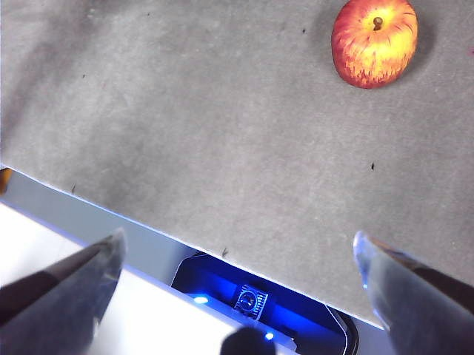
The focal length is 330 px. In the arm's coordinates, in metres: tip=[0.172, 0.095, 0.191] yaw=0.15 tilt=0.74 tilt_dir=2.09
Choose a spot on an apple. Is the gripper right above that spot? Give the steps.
Apple: at (374, 31)
Spot straight below the gripper: (306, 265)
Gap right in the image ≈ 0.072 m
Gap up in the image ≈ 0.176 m
Image right, in the arm's axes = (cos(yaw), sin(yaw)) = (cos(0.15), sin(0.15)) = (0.989, 0.149)
Image up, in the arm's axes = (-sin(yaw), cos(yaw)) = (-0.149, 0.989)
Move = gap right · image right + gap up · image up = 0.072 · (0.989, 0.149) + 0.176 · (-0.149, 0.989) = (0.045, 0.185) m
New position = tip + move = (0.172, 0.095) + (0.045, 0.185) = (0.217, 0.280) m
Distance to move = √(0.045² + 0.185²) = 0.190 m
Lined up (within 0.02 m)? 0.190 ≥ 0.02, so no
